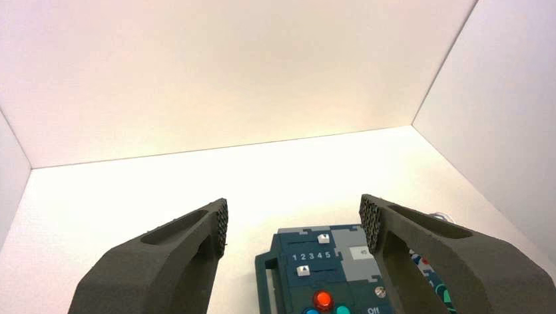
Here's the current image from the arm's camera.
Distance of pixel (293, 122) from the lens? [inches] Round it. 33 inches
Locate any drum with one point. I can't see the drum here.
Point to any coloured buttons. (322, 301)
